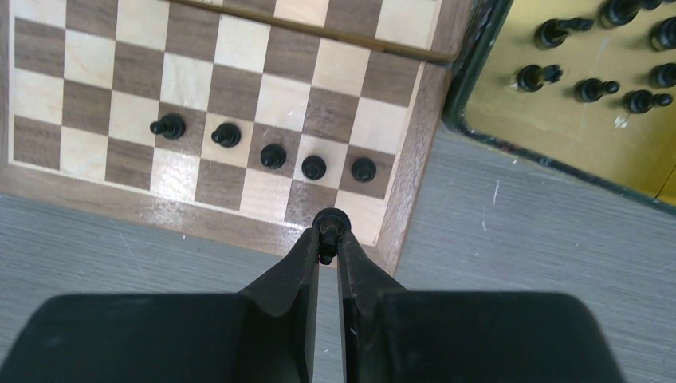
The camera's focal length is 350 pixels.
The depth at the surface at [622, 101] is 22.9 centimeters.
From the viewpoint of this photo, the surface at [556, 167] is 19.7 centimeters away.
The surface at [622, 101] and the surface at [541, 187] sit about 7.5 centimeters from each other.
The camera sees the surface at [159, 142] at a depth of 22.2 centimeters.
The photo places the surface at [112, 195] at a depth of 23.1 centimeters.
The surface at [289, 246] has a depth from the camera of 23.5 centimeters.
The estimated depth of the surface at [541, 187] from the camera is 24.7 centimeters.
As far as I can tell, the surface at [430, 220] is 25.4 centimeters from the camera.
